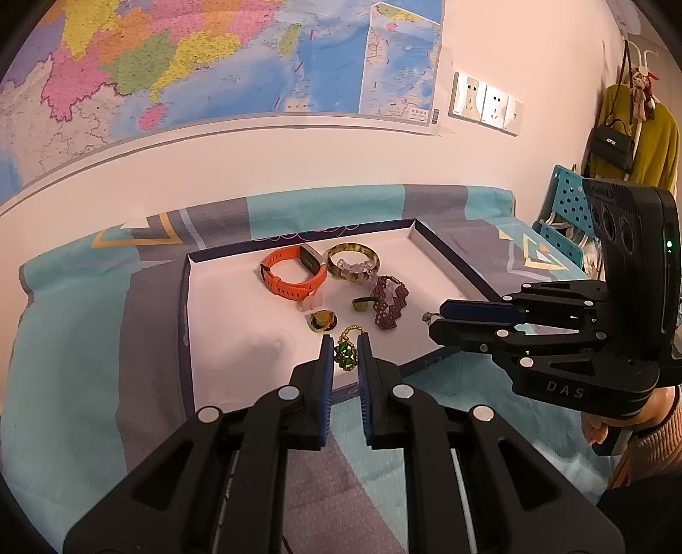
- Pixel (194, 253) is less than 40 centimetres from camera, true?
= Yep
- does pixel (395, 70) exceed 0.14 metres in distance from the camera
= Yep
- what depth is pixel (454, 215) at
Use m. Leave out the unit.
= 0.491
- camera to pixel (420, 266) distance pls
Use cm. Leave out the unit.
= 31.9
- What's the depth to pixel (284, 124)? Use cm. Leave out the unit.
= 29.3
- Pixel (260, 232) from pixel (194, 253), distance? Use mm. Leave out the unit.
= 114
